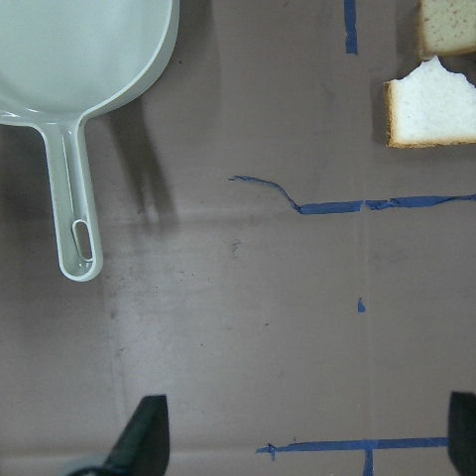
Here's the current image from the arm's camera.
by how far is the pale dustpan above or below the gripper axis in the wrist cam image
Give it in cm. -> up 18.6
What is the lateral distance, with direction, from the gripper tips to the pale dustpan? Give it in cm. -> left 22.0
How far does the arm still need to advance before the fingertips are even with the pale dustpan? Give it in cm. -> 28.0
